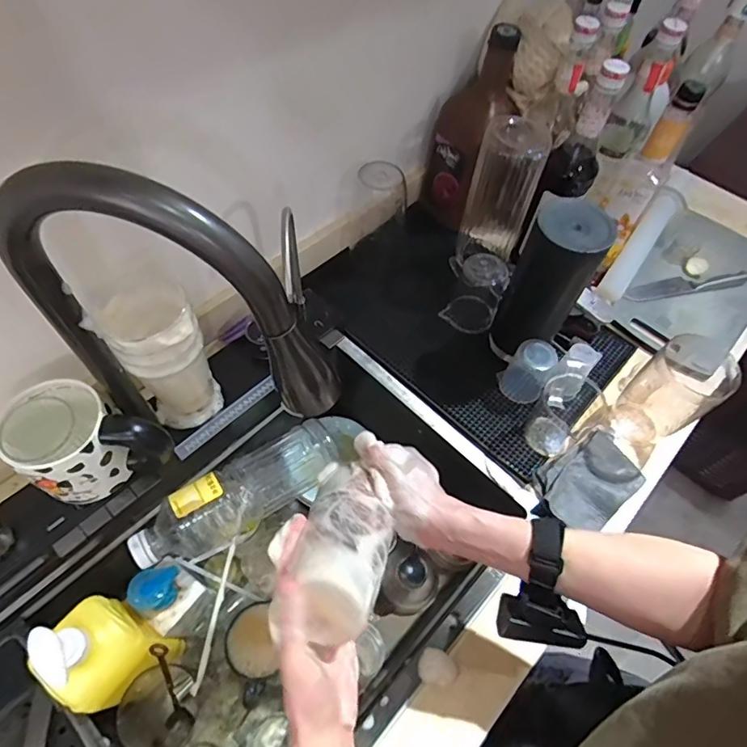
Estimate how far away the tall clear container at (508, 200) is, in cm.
70.3
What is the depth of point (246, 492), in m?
0.560
